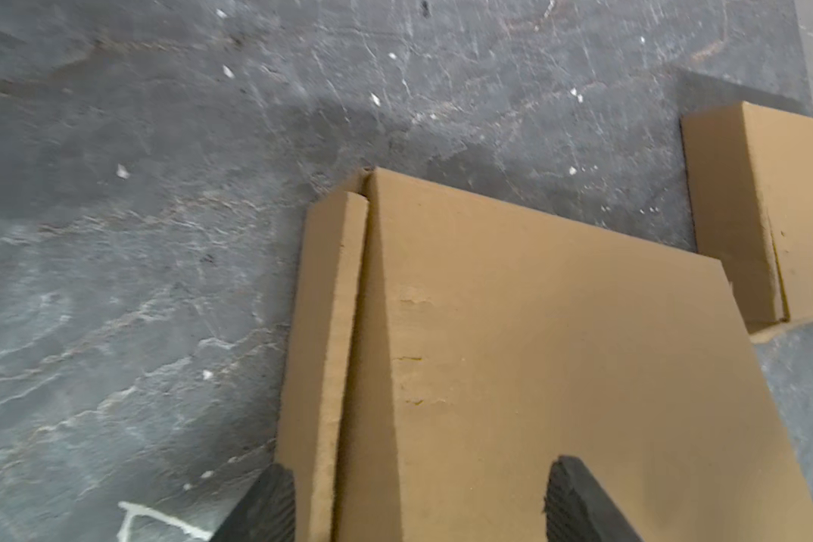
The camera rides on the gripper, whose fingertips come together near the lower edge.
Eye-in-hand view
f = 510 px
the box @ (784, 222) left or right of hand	Right
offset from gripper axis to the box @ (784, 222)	Right 29 centimetres, then down 11 centimetres
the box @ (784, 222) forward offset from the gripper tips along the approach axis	29 centimetres
